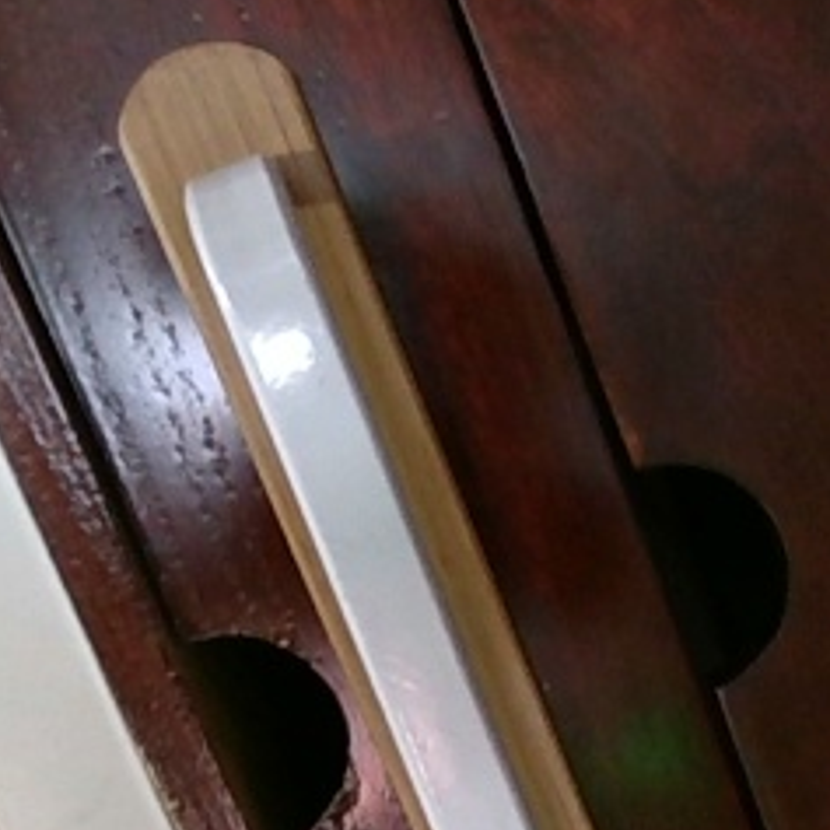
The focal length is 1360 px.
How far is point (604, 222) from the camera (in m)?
0.224
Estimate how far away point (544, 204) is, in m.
0.223
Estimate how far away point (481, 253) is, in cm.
22.5
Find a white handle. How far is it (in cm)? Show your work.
Position in the image: (260, 274)
Edges: (360, 666), (455, 628)
Span in pixels = sqrt((455 - 360)**2 + (666 - 628)**2) = 102 px
Physical span ~ 1.5 cm
Distance = focal length * physical span / span in pixels = 1360 * 1.5 / 102 = 20.0 cm
